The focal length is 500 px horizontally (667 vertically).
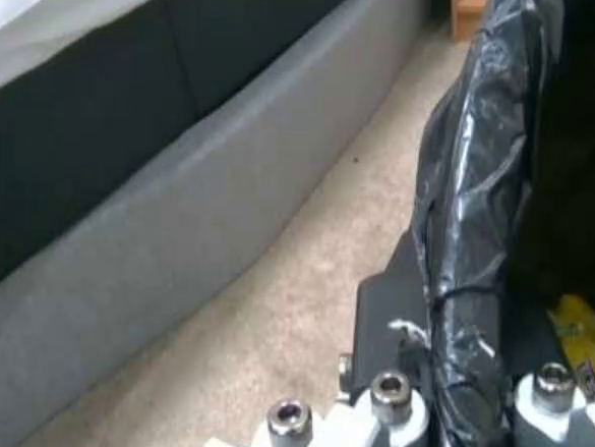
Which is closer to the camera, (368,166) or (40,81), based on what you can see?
(40,81)

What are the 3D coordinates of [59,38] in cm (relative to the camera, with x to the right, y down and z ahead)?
(-21.0, -12.3, 48.9)

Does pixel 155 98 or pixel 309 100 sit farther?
pixel 309 100

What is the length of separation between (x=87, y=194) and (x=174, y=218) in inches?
3.99

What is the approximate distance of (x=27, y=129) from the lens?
50.2 cm

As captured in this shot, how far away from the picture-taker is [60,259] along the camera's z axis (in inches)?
21.96

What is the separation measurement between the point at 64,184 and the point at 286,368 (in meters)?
0.28

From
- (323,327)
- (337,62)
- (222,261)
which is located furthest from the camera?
(337,62)

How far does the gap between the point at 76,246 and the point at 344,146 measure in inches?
18.80

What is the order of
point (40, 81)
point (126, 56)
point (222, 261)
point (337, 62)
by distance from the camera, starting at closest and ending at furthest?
point (40, 81)
point (126, 56)
point (222, 261)
point (337, 62)

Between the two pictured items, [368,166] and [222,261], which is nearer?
[222,261]

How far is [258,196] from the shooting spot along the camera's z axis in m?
0.72

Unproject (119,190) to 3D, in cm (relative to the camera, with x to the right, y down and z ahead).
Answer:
(-19.5, -2.5, 59.3)

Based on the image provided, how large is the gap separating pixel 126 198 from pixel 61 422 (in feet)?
0.72

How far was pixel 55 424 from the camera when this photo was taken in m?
0.62

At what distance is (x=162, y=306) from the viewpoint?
0.67 meters

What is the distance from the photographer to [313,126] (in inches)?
31.39

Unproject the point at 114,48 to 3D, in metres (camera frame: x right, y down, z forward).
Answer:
(-0.183, -0.132, 0.548)

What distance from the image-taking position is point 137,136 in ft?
1.96

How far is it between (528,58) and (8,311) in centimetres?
55.9

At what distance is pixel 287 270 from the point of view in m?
0.73

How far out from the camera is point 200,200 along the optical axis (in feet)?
2.14

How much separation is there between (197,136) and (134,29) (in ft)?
0.40
